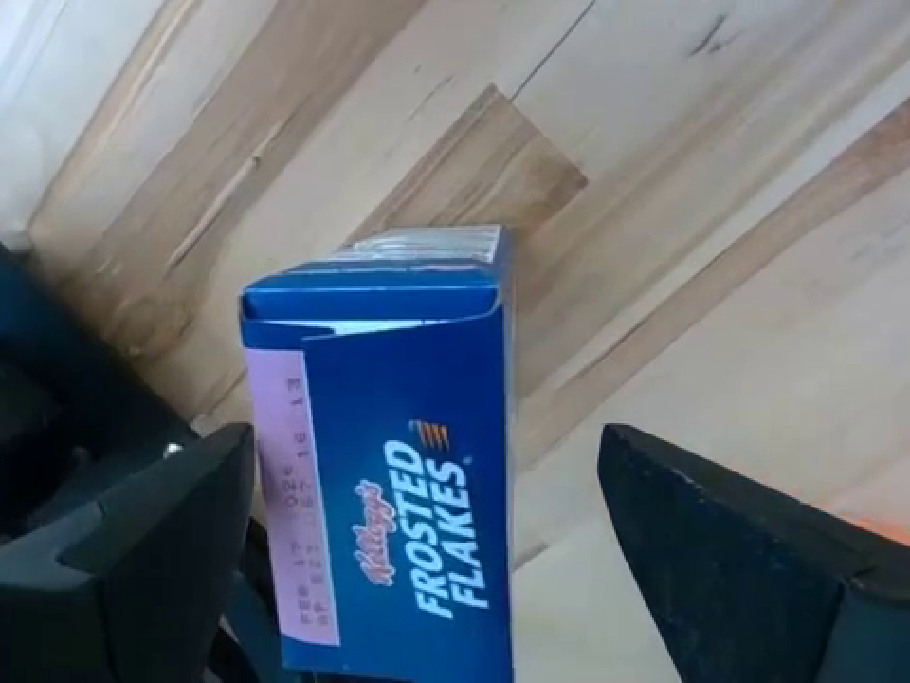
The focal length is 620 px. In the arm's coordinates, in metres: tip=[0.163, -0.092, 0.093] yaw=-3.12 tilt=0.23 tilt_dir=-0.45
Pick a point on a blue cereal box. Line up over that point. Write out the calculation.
Blue cereal box: pixel (395, 473)
Spot straight below the gripper: (436, 453)
Gap right in the picture ~ -0.004 m
Gap up in the picture ~ 0.003 m
Picture right, in the arm's axes = (cos(yaw), sin(yaw)) = (cos(-3.12), sin(-3.12)) = (-1.000, -0.022)
Picture up, in the arm's axes = (-sin(yaw), cos(yaw)) = (0.022, -1.000)
Move = gap right * picture right + gap up * picture up = -0.004 * (-1.000, -0.022) + 0.003 * (0.022, -1.000) = (0.004, -0.003) m
Goal = tip + move = (0.163, -0.092) + (0.004, -0.003) = (0.167, -0.095) m
Distance to move = sqrt(0.004**2 + (-0.003)**2) = 0.005 m
Lined up before moving (within 0.02 m)? 0.005 < 0.02, so yes
